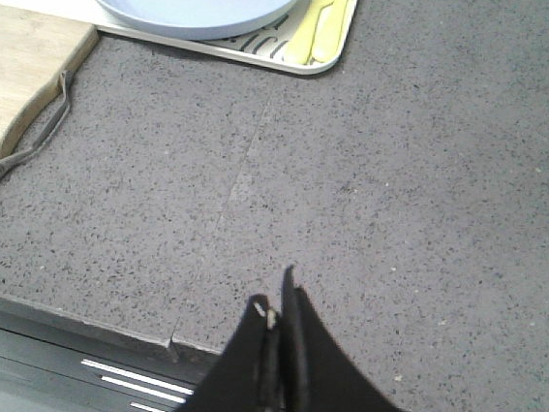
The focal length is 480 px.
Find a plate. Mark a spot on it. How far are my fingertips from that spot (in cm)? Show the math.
Where the fingertips would meet: at (282, 330), depth ≈ 11.7 cm
Plate: at (197, 9), depth ≈ 47.7 cm
Ahead = object depth − fingertip depth = 47.7 − 11.7 = 36.0 cm
Right of the fingertips ≈ -7.6 cm
Down from the fingertips ≈ -22.0 cm
Straight-line distance = √(ahead² + right² + down²) = √(36.0² + (-7.6)² + (-22.0)²) = 42.9 cm
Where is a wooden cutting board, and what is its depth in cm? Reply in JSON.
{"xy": [17, 49], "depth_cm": 42.1}
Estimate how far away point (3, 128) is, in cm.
37.1
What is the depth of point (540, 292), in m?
0.320
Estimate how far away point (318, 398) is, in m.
0.071
